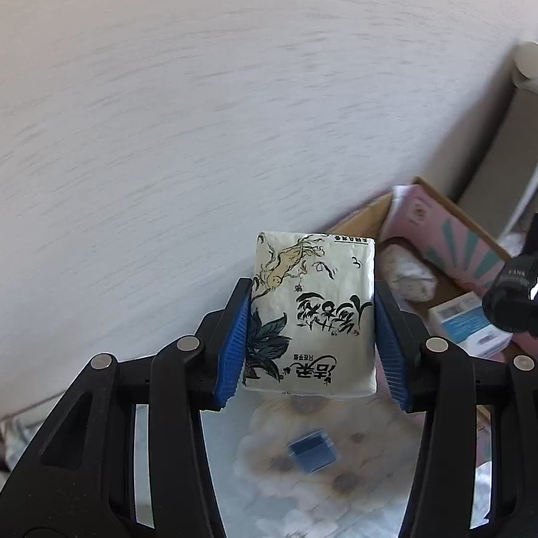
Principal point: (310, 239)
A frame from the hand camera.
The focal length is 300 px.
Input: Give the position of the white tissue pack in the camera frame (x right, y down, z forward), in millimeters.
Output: (0, 31, 102)
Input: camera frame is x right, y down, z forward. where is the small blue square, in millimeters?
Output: (1, 194, 209)
